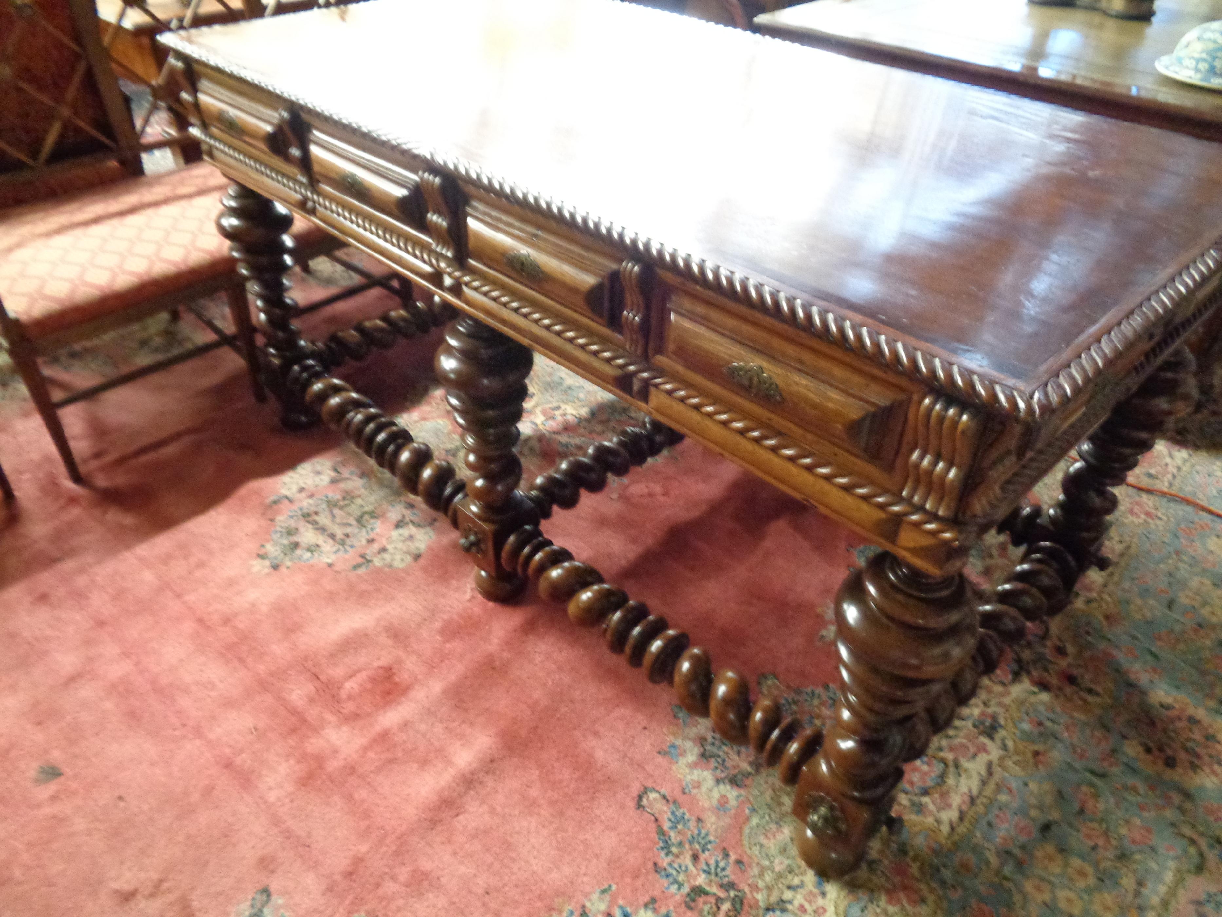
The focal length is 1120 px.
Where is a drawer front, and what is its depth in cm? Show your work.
Position in the image: (788, 386)
Endpoints: (666, 335), (901, 433)
Size in the image = √((901 - 666)² + (433 - 335)²) = 255 px
True size ≈ 30.0 cm
Distance from the camera = focal length · true size / size in the image = 1120 · 30.0 / 255 = 131.8 cm
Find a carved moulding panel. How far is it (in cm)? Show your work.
Position in the image: (608, 355)
Endpoints: (198, 135), (956, 538)
Size in the image = √((956 - 198)² + (538 - 135)²) = 858 px
True size ≈ 112.1 cm
Distance from the camera = focal length · true size / size in the image = 1120 · 112.1 / 858 = 146.3 cm
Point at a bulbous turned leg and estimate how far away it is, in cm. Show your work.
Position in the image: (881, 702)
Endpoints: (820, 873), (925, 575)
Size in the image = √((925 - 820)² + (873 - 575)²) = 316 px
True size ≈ 42.1 cm
Distance from the camera = focal length · true size / size in the image = 1120 · 42.1 / 316 = 149.2 cm
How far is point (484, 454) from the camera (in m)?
2.016
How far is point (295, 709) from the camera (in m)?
2.004
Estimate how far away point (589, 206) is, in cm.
142.1
